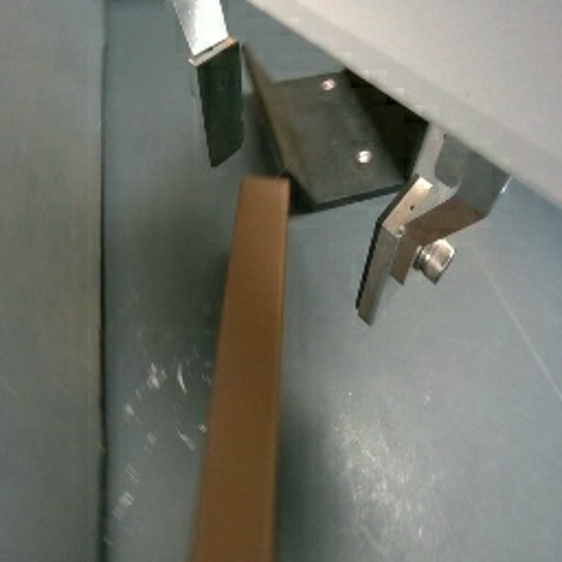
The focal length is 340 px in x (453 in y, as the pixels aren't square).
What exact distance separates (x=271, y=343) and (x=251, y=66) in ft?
0.62

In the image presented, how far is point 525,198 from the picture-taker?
0.27m

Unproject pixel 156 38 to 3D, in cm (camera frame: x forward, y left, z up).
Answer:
(35.1, 12.2, 18.8)

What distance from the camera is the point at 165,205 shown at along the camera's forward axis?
25.0 centimetres

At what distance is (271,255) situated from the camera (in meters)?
0.17

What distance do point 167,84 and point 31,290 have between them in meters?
0.20

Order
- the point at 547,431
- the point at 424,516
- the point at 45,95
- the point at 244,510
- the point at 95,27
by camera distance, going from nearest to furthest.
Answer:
the point at 244,510
the point at 424,516
the point at 547,431
the point at 45,95
the point at 95,27

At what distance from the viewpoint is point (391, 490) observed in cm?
17.0

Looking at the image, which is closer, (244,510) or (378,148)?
(244,510)

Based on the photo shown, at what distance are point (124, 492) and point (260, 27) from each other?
1.159 feet

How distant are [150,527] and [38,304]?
0.329 ft

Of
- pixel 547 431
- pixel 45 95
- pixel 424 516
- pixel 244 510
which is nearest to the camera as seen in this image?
pixel 244 510

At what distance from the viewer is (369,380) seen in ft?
0.64

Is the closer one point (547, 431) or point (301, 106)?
point (547, 431)

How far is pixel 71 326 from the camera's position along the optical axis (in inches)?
7.09

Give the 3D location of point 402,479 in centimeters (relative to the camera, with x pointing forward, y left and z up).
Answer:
(17.2, -6.5, -7.6)

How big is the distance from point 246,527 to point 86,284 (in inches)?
5.59

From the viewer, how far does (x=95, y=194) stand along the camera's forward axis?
234 millimetres

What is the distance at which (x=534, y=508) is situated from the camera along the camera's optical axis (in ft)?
0.55

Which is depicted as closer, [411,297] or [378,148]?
[411,297]

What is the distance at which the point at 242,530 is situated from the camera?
0.386 feet

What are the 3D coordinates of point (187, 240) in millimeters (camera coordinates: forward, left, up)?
(236, 60, 21)

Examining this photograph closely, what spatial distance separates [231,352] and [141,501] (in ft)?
0.24
